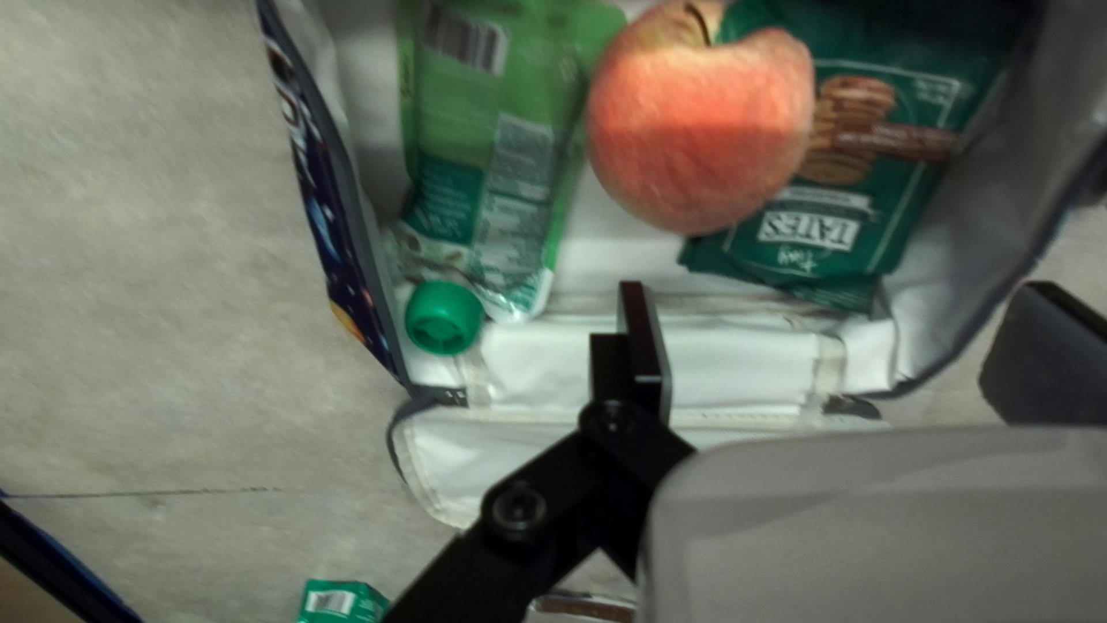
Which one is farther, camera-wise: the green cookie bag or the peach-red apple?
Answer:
the green cookie bag
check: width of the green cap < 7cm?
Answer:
yes
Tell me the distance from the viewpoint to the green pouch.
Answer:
approx. 23cm
